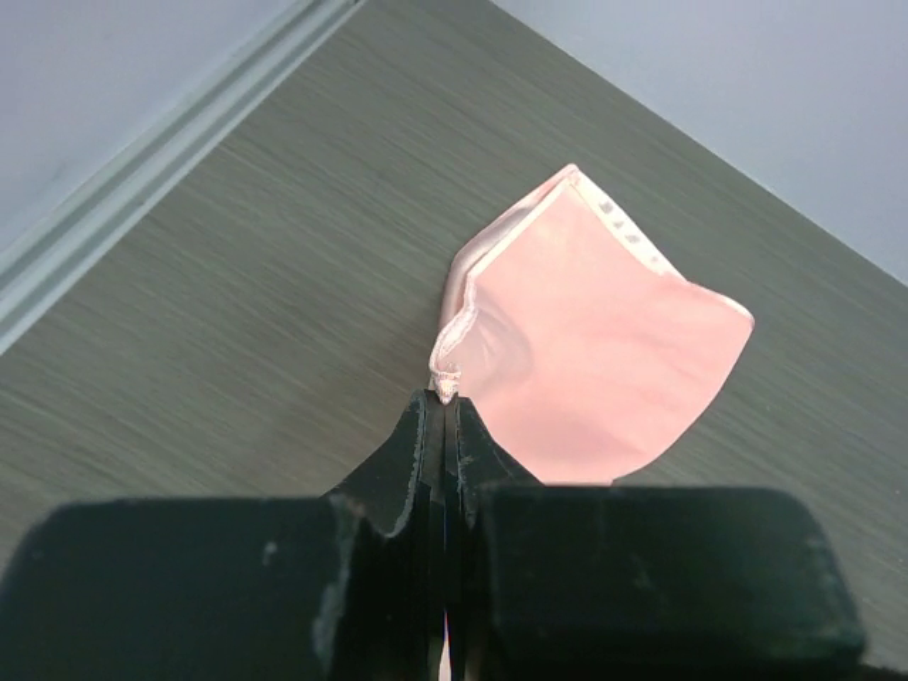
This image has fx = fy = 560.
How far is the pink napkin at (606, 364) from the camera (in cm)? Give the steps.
Actual size ≈ 22.5 cm
Edges: (465, 247), (684, 430)
Size in pixels = √((684 − 465)² + (430 − 247)²) = 285 px
Distance = focal length × actual size / size in pixels = 560 × 22.5 / 285 = 44.2 cm
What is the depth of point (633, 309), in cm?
44.9
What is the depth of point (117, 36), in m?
0.369
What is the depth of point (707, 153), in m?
0.600
